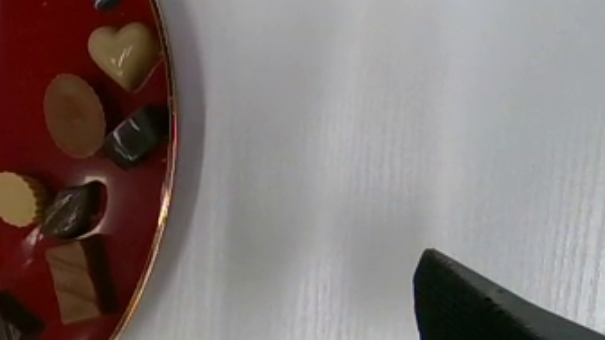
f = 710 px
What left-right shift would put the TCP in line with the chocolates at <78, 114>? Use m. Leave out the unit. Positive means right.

-0.052

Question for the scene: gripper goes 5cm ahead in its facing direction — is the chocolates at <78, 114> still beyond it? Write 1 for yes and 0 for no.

1

